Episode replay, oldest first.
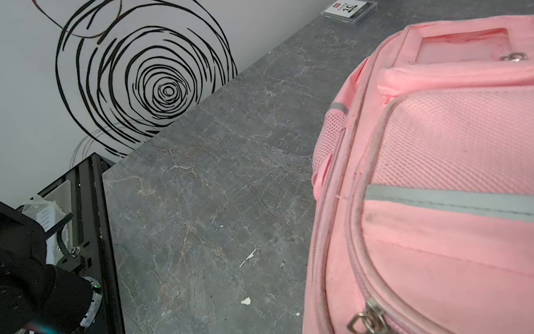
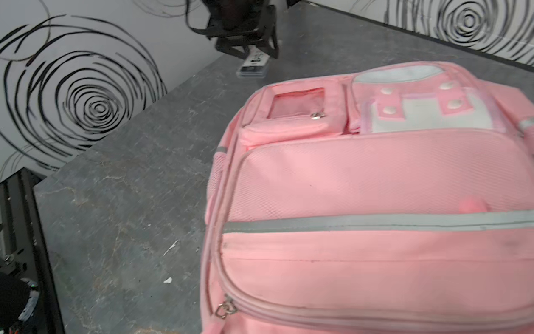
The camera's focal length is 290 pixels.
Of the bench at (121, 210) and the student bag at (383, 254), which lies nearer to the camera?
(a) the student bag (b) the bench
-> a
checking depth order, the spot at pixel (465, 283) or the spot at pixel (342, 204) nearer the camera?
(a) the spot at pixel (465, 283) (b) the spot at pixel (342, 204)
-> a
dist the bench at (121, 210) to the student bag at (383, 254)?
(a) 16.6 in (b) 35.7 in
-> a
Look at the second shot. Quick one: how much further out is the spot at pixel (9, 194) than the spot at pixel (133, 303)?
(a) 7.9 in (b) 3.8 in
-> a
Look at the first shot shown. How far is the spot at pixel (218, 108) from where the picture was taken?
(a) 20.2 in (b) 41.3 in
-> a
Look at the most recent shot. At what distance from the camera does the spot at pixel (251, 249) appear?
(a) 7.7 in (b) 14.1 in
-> a
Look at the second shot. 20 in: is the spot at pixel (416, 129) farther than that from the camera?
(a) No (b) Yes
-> a
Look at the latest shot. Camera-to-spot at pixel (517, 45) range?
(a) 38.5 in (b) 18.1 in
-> b
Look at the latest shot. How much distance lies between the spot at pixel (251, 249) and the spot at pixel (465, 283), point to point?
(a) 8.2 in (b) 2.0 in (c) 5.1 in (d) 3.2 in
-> c
